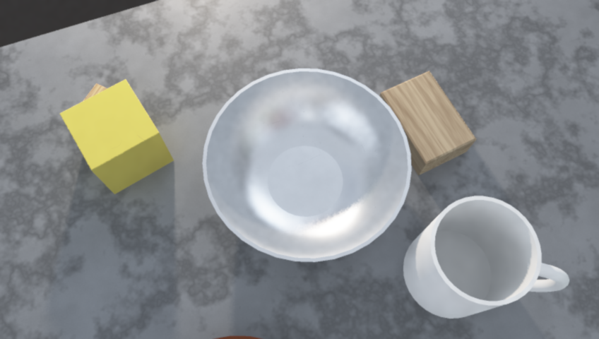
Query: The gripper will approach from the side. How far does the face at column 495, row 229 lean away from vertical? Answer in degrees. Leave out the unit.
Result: 0
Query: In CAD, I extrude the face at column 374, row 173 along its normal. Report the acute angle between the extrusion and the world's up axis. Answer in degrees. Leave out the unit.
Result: 45
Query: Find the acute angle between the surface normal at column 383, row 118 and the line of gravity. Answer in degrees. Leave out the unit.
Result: 73
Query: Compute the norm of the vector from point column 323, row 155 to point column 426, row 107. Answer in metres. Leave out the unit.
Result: 0.106
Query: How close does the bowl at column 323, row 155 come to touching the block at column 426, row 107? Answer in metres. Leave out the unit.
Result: 0.020
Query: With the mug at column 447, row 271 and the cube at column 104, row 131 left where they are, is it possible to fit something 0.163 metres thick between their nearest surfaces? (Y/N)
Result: Y.
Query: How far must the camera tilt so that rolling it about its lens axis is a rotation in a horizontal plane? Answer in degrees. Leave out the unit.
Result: 21
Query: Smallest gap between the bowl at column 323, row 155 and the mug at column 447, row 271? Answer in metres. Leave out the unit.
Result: 0.025
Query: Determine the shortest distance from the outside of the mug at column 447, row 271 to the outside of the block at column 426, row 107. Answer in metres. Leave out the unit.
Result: 0.053
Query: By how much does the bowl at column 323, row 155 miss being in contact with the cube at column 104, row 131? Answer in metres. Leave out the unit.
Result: 0.039
